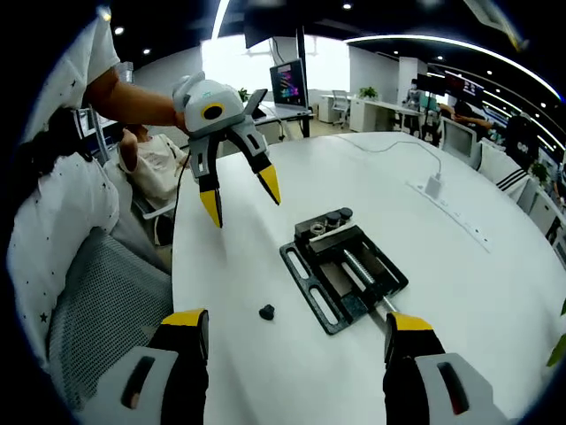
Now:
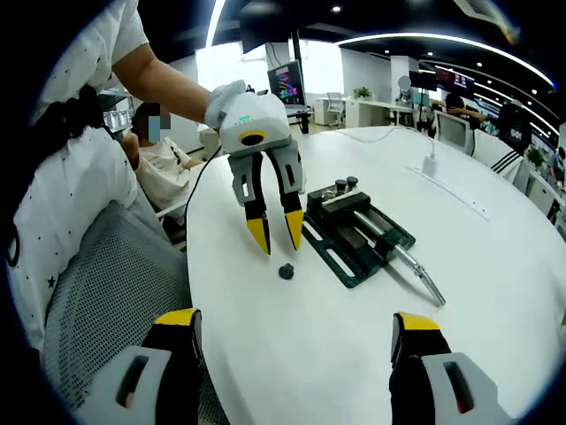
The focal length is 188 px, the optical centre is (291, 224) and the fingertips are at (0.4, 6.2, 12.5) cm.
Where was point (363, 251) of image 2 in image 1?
[349, 300]
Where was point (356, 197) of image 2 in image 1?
[349, 233]
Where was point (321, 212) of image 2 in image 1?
[308, 248]
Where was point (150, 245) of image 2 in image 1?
[135, 270]
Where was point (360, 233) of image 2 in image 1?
[348, 273]
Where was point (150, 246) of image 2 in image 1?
[135, 271]
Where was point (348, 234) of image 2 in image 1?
[335, 275]
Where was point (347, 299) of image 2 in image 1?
[326, 346]
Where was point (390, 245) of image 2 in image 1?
[378, 297]
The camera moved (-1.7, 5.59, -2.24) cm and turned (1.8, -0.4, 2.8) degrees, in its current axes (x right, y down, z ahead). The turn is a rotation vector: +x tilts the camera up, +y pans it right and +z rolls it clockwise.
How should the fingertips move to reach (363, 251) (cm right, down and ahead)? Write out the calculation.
In image 1: (349, 300)
Lens distortion: too large to triangulate
Estimated depth ≈ 21.8 cm
Right of the camera ≈ 9.0 cm
Down from the camera ≈ 3.4 cm
Offset = (right, down, depth) - fingertips = (9.0, 3.4, 21.8) - (0.4, 6.2, 12.5) = (8.6, -2.8, 9.3) cm
Between the fingers? no
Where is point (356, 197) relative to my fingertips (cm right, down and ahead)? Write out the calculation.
In image 1: (349, 233)
Lens distortion: small
Corrected for the turn = (349, 233) rotated by (-1.8, 0.4, -2.8) degrees = (351, 236)
Parallax in y = 236 - 197 = 39 px
Pixels from centre = 236 - 224 = 12 px
Depth = (focal length * move down - pixels from centre * move ahead) / parallax = (188 * 5.59 - 12 * (-2.24)) / 39 = (1050.92 - (-26.88)) / 39 = 1077.8 / 39 = 27.6 cm
Right of the camera ≈ 10.2 cm
Down from the camera ≈ -4.1 cm
Offset = (right, down, depth) - fingertips = (10.2, -4.1, 27.6) - (0.4, 6.2, 12.5) = (9.8, -10.3, 15.1) cm
Between the fingers? no
